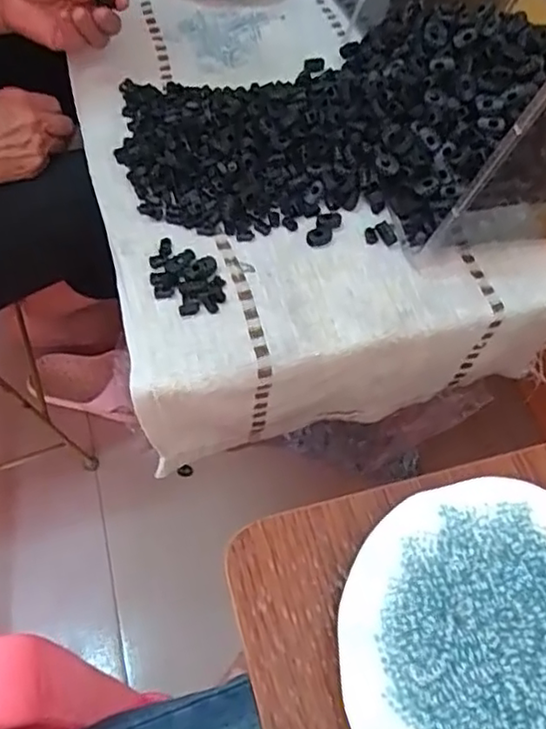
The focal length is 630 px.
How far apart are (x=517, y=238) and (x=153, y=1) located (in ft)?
1.505

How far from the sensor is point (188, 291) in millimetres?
488

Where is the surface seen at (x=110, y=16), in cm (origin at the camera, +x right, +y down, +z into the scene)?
(-14.7, -31.6, 55.1)

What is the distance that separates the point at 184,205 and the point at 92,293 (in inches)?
8.85

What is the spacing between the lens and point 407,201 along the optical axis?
0.525 meters

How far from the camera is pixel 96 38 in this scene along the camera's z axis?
1.879 ft

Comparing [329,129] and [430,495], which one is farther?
[329,129]

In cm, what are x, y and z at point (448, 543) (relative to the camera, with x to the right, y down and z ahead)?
(10.0, 10.2, 36.9)

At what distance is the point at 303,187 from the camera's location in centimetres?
54.2

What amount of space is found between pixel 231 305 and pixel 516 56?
12.39 inches

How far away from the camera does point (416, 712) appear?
330 mm

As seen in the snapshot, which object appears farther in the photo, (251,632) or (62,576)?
(62,576)

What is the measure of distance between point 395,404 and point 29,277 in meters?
0.380

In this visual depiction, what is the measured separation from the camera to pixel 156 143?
55.1 centimetres

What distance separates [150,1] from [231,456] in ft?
1.955

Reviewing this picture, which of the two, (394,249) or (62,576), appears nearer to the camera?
(394,249)

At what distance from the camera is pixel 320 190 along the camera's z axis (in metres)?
0.543

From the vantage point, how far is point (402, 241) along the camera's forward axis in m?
0.529

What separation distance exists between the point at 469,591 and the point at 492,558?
24 mm

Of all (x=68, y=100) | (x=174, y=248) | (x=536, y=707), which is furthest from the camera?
(x=68, y=100)

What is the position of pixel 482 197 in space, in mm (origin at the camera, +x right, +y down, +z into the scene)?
(171, -137, 507)

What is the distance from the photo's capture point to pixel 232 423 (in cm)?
53.3

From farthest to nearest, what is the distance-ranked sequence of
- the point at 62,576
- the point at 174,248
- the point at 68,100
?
the point at 62,576, the point at 68,100, the point at 174,248
